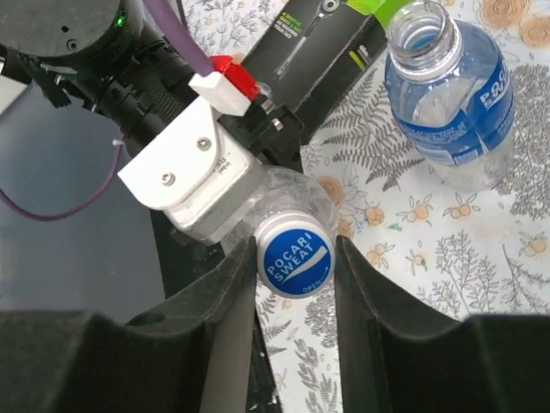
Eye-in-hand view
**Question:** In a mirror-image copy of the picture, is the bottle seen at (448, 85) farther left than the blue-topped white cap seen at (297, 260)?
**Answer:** Yes

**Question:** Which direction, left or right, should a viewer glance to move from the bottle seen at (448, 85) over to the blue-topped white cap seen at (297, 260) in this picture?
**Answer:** Left

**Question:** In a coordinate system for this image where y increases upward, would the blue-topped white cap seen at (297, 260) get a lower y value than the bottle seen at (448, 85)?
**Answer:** Yes

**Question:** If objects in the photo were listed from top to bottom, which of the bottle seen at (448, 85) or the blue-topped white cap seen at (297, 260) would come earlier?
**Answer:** The bottle

